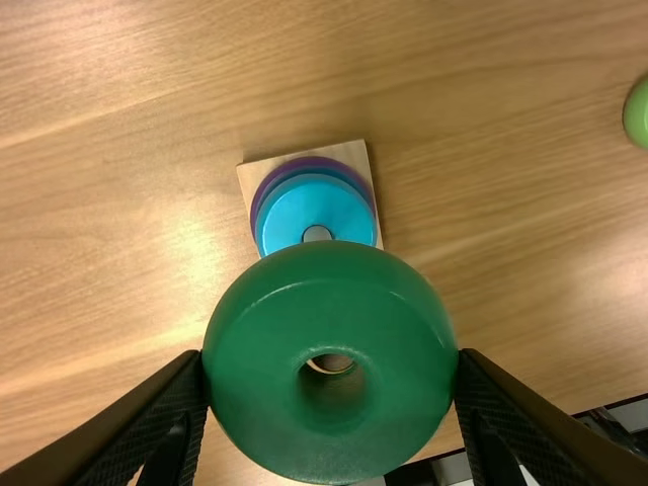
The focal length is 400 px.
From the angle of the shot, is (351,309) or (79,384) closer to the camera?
(351,309)

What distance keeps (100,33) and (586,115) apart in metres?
0.324

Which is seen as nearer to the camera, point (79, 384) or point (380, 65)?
point (380, 65)

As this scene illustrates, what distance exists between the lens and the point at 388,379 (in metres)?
0.082

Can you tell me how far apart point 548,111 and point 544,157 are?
0.102ft

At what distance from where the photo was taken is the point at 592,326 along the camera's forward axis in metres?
0.324

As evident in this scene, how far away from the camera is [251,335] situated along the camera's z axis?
0.080 meters

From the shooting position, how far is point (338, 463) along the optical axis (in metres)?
0.087

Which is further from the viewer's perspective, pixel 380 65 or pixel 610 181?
pixel 610 181

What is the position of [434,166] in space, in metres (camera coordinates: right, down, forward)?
(0.075, -0.052, 0.277)

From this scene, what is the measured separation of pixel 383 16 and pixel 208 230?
0.181m

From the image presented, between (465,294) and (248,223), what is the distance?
0.173 metres

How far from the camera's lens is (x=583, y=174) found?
0.941 ft

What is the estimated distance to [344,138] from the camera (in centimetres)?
26.7

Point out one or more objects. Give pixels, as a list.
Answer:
- dark green ring (254, 406)

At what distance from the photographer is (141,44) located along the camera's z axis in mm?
242

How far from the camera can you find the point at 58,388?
30.2 centimetres

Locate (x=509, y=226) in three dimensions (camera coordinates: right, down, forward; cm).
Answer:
(13.6, -1.1, 29.4)
